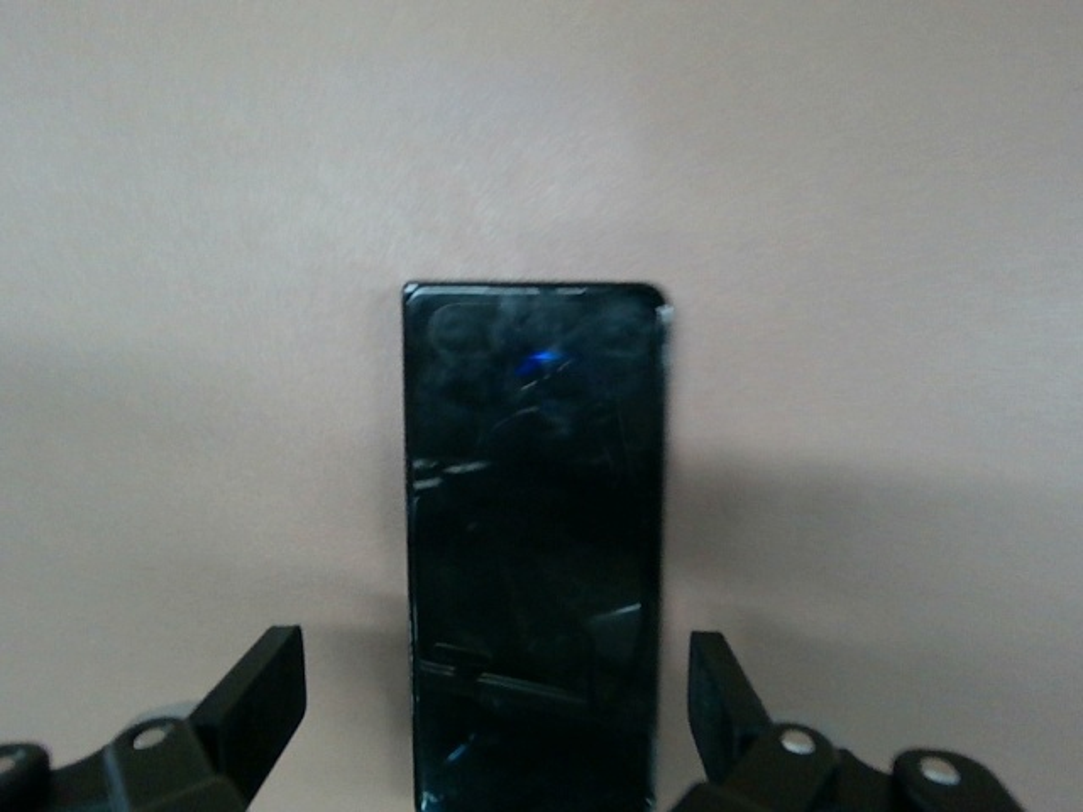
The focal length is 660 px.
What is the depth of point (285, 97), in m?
0.19
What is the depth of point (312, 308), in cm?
19.2
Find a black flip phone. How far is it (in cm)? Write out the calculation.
Position in the image: (535, 381)
Edge pixels: (408, 547), (660, 547)
Span in the image = 660 − 408 = 252 px
True span ≈ 7.1 cm
Distance = focal length × true span / span in the image = 660 × 7.1 / 252 = 18.6 cm
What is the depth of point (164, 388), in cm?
19.6
